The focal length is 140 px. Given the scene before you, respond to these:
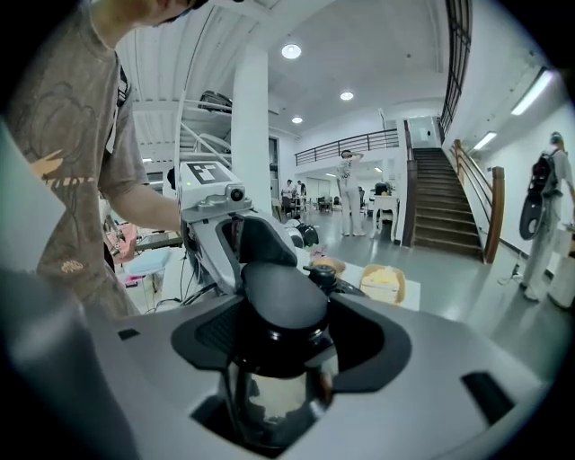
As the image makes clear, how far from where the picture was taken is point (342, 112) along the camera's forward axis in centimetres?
515.8

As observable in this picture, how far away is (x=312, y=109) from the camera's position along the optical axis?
203.99 inches

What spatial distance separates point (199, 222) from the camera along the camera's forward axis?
0.137 m

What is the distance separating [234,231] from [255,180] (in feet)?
3.106

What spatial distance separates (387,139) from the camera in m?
4.301

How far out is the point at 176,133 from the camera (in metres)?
0.733

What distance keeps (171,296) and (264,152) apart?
1.111m

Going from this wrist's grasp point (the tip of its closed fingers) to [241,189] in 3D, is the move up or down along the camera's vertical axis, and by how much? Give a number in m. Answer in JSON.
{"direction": "up", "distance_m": 0.105}

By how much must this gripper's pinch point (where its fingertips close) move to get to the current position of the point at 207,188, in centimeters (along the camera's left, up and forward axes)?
(9.2, 10.1, 4.4)

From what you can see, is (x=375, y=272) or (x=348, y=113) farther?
(x=348, y=113)

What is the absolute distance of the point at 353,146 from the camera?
540.2cm

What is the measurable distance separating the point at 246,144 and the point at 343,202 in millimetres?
2161

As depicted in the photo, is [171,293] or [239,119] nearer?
[171,293]

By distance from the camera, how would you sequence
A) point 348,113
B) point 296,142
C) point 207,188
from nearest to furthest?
point 207,188, point 348,113, point 296,142

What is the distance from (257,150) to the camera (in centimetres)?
99.2

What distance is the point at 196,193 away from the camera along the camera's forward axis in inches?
5.58

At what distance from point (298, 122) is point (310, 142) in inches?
49.98

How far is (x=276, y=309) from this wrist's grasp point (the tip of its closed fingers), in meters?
0.019

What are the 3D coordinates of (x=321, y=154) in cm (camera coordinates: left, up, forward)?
(-177.0, 380.7, 654.3)

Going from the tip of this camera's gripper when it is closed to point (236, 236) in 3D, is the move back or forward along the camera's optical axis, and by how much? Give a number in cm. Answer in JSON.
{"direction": "forward", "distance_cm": 7.7}

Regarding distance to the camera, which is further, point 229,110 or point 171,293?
point 229,110

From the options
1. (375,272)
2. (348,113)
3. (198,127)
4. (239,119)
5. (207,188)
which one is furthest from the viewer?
(348,113)

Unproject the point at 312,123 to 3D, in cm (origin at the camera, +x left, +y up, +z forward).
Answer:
(-132.6, 559.6, 620.7)

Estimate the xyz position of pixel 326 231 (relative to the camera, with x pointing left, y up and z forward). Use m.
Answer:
(-0.868, -0.098, 2.946)

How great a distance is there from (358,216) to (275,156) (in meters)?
5.615

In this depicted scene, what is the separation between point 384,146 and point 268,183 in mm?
6342

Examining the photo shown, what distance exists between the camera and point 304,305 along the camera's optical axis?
0.094 metres
